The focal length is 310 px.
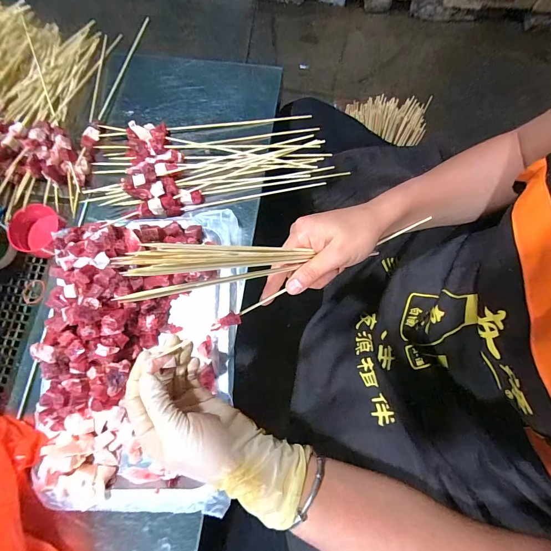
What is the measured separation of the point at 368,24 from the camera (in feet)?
3.93

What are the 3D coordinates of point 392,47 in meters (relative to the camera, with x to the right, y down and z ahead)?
(0.458, -0.892, 1.228)

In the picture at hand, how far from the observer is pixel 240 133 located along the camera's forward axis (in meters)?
0.43

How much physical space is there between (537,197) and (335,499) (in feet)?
0.92

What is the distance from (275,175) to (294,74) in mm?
1215

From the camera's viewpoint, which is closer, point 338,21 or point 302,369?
point 302,369

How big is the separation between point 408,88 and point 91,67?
123.0 cm

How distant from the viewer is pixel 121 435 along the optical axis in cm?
33.9

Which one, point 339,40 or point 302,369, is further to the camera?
point 339,40

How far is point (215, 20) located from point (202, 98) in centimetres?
110.9

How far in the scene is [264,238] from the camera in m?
0.50

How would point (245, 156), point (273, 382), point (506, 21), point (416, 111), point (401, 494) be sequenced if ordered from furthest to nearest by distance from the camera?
point (506, 21)
point (416, 111)
point (273, 382)
point (245, 156)
point (401, 494)

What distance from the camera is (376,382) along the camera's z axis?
1.342 ft

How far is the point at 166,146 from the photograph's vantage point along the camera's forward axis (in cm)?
41.7

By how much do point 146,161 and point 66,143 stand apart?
0.11 m

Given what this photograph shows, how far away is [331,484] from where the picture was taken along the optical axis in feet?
0.83

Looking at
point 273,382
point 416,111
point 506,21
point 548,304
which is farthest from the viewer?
point 506,21

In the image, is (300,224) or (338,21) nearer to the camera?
(300,224)

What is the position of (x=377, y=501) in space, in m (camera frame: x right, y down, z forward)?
(0.081, 0.179, 0.248)

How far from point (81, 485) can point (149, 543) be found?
9.3 cm

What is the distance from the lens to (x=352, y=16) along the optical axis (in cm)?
118.5

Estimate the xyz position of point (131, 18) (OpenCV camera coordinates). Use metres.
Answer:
(-0.614, -1.100, 1.337)

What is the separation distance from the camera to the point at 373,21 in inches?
46.88
